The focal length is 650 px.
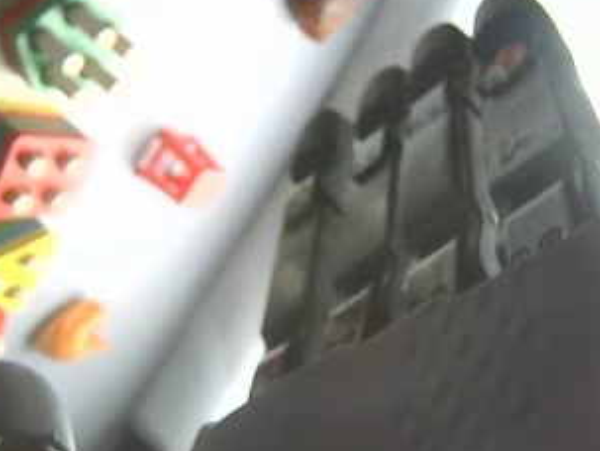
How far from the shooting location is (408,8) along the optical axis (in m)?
0.509

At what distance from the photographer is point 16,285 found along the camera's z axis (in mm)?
286

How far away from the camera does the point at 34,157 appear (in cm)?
24.5

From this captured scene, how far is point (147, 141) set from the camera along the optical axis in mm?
362

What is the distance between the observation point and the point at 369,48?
1.706ft

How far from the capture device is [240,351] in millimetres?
578

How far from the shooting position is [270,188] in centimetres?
53.4
